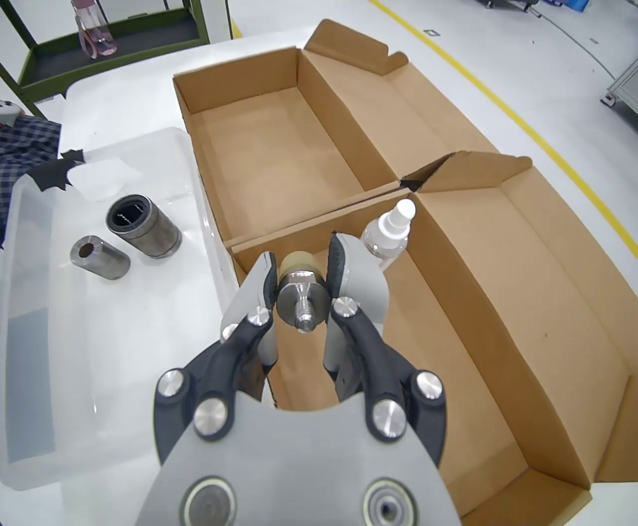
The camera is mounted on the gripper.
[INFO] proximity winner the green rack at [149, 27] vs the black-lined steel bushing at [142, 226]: the black-lined steel bushing
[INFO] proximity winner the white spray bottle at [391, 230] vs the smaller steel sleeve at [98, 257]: the white spray bottle
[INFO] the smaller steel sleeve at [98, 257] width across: 4 cm
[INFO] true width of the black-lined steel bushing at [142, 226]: 5 cm
